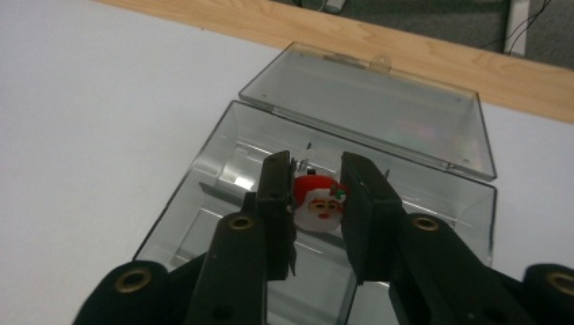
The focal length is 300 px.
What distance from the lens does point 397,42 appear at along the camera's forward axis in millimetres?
337

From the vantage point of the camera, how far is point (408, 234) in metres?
0.067

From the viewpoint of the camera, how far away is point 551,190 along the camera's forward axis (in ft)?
0.765

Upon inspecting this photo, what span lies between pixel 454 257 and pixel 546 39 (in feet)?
5.515

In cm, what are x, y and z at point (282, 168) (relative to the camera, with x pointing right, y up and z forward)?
(-0.1, -0.2, 9.3)

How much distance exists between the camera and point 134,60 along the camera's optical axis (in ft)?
0.964

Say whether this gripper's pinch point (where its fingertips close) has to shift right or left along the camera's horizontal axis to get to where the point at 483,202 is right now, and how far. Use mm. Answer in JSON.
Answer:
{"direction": "right", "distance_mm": 118}

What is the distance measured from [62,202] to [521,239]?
346mm

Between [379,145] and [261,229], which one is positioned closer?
[261,229]

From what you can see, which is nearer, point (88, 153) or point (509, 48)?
point (88, 153)

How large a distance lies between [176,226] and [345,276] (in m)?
0.117

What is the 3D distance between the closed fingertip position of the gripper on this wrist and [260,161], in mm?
127

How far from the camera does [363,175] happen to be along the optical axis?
88 mm

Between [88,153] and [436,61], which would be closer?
[88,153]

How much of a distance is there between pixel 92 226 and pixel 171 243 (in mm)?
70

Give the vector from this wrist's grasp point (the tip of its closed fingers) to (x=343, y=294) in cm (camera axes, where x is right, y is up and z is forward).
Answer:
(2.8, -8.0, 8.0)

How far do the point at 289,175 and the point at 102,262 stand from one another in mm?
183

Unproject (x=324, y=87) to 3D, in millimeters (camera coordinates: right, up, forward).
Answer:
(36, 71, 278)

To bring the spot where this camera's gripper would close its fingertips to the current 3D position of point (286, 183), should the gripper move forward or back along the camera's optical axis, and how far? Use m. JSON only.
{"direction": "back", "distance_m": 0.028}

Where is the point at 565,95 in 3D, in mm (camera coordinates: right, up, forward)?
(288, 69, 303)

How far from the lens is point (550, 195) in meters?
0.231

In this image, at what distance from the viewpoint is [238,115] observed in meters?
0.224

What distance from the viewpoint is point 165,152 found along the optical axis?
0.803ft

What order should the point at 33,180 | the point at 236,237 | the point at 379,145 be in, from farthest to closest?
the point at 33,180, the point at 379,145, the point at 236,237

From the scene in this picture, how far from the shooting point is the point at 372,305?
0.190 m

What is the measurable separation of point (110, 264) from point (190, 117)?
0.131m

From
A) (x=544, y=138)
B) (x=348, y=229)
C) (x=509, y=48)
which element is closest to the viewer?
(x=348, y=229)
